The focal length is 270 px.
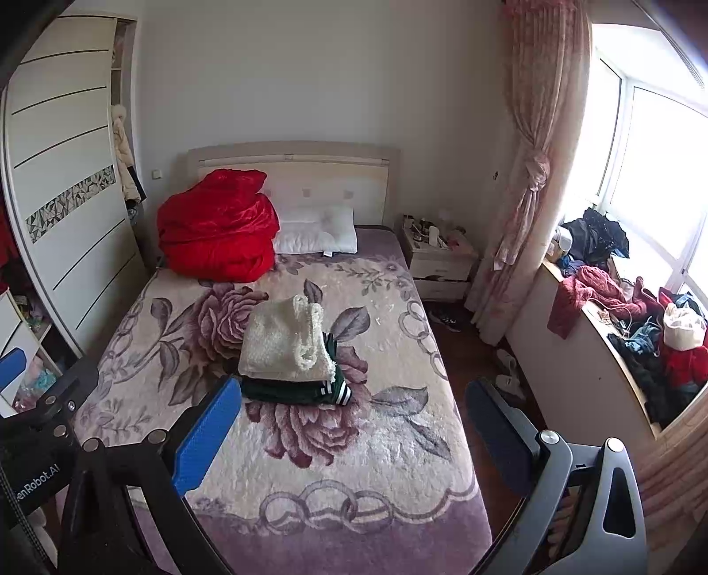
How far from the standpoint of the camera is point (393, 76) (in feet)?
4.60

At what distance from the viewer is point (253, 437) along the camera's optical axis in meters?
0.78

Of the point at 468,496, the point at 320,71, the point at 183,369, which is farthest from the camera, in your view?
the point at 320,71

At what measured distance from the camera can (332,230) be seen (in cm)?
183.2

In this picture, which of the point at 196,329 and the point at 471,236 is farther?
the point at 471,236

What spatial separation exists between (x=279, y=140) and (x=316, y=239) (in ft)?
2.60

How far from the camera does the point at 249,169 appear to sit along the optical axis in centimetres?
174.7

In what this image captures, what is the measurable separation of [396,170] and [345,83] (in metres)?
0.76

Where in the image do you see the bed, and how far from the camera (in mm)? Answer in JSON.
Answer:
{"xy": [354, 465], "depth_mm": 761}

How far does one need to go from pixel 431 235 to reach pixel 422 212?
26.9cm

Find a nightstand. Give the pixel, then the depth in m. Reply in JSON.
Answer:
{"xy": [440, 263], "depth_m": 1.980}

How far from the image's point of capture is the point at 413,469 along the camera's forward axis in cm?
75.4

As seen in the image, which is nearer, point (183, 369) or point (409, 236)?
point (183, 369)

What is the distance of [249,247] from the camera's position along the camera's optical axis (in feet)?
4.60

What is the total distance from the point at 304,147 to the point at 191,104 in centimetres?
99.7

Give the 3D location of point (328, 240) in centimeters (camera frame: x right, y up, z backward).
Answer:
(-17.5, 37.4, -175.6)

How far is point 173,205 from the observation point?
1.28 meters

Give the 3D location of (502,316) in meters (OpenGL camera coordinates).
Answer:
(1.036, -0.134, -1.734)

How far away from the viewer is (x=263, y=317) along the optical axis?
0.97 meters

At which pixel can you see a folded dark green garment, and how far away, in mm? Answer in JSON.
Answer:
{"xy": [292, 392], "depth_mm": 880}

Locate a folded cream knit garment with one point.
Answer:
(283, 343)

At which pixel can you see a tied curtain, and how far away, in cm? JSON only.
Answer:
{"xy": [527, 190], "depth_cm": 123.8}
